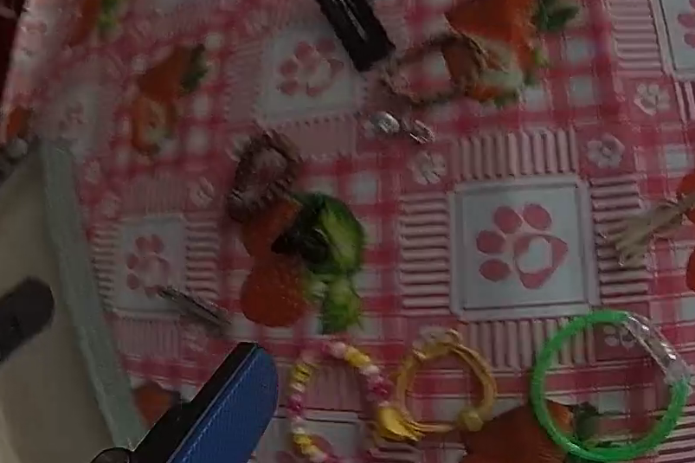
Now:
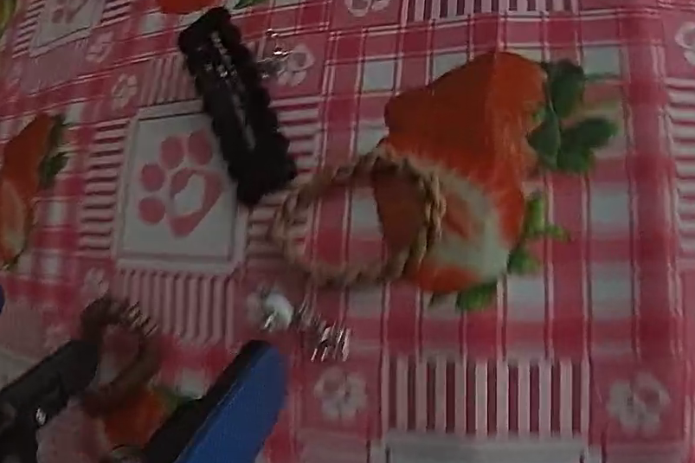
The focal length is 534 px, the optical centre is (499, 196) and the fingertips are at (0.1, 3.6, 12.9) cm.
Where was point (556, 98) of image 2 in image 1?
out of view
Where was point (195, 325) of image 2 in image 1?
[328, 147]
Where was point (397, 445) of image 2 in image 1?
[465, 190]
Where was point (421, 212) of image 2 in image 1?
[473, 60]
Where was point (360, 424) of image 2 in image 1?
[440, 183]
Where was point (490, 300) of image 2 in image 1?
[515, 101]
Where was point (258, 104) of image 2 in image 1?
[367, 15]
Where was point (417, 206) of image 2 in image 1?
[469, 58]
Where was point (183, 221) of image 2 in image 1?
[315, 89]
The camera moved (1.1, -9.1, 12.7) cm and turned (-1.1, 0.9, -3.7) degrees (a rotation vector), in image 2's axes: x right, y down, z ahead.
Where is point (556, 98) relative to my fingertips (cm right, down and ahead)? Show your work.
Same point in image 1: out of view, so can't triangulate
Depth by eye ≈ 17.9 cm
Right of the camera = (x - centre x) × depth / focal length = (556 - 499) × 17.9 / 534 = 1.9 cm
Down from the camera = (y - centre y) × depth / focal length = (98 - 196) × 17.9 / 534 = -3.3 cm
From the fingertips = (right, down, depth) - fingertips = (1.9, -3.3, 17.9) - (0.1, 3.6, 12.9) = (1.8, -6.9, 5.0) cm
Between the fingers? no
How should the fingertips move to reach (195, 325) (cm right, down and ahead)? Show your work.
Same point in image 1: (328, 147)
Lens distortion: too large to triangulate
Depth by eye ≈ 17.6 cm
Right of the camera ≈ -11.7 cm
Down from the camera ≈ 4.9 cm
From the fingertips = (right, down, depth) - fingertips = (-11.7, 4.9, 17.6) - (0.1, 3.6, 12.9) = (-11.8, 1.3, 4.7) cm
Between the fingers? no
